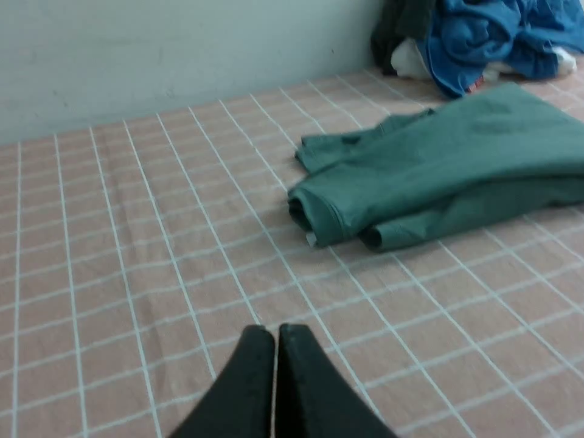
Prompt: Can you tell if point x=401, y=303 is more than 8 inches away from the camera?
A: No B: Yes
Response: B

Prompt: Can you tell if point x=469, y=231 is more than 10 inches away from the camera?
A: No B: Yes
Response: B

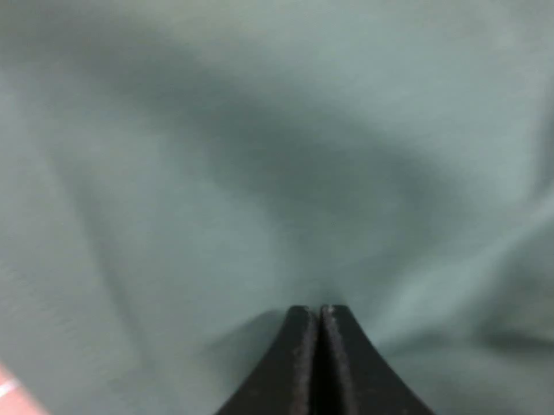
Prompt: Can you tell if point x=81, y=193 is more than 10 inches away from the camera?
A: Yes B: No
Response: B

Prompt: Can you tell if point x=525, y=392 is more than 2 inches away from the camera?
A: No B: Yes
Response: B

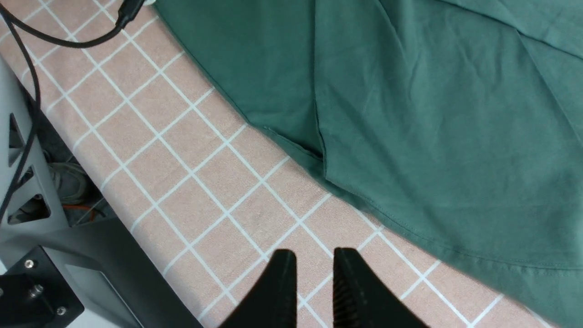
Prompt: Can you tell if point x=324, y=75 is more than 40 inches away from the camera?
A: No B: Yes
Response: A

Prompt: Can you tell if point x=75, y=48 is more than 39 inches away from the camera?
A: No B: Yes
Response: A

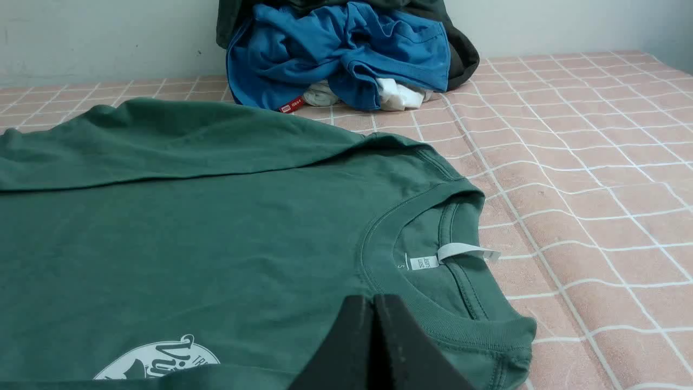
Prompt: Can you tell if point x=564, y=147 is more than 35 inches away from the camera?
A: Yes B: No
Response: B

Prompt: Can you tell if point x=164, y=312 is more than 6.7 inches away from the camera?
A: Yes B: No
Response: A

